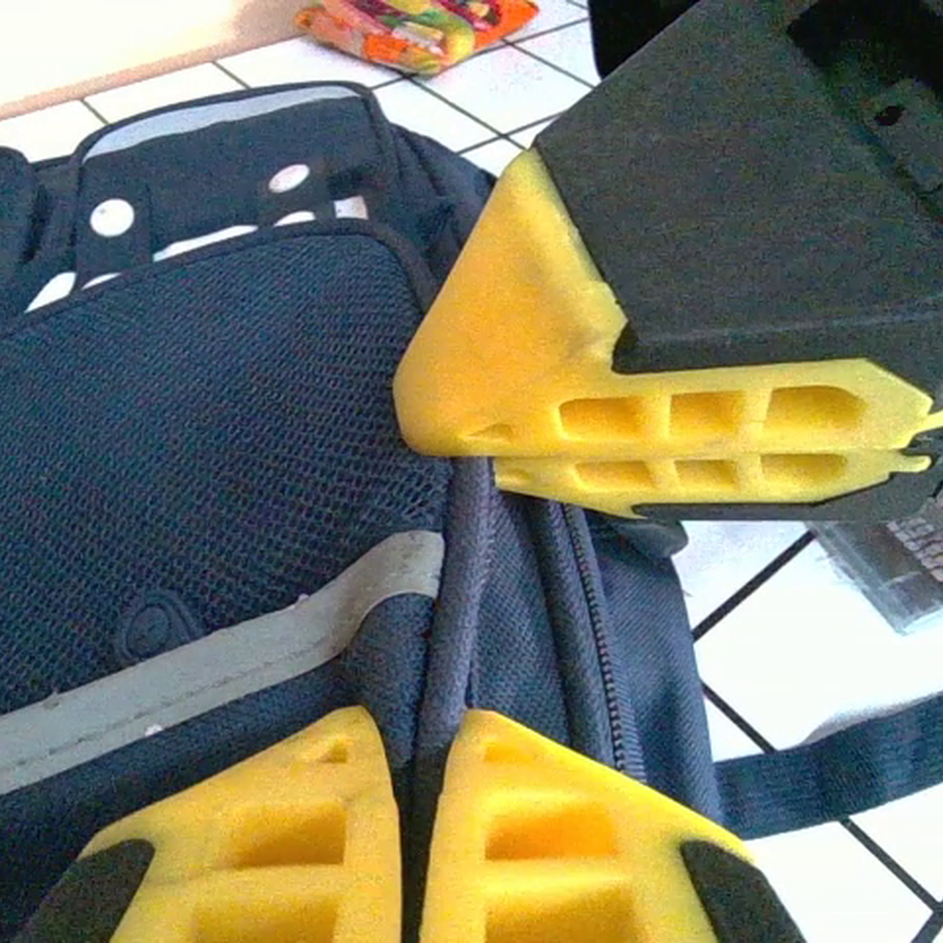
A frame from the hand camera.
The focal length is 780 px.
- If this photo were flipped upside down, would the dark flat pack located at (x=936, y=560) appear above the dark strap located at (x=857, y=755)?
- No.
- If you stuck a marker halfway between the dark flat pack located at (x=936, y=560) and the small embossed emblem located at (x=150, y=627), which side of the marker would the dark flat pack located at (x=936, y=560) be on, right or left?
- Right.
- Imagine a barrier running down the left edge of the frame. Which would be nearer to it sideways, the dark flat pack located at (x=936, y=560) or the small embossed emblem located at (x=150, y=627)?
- The small embossed emblem.
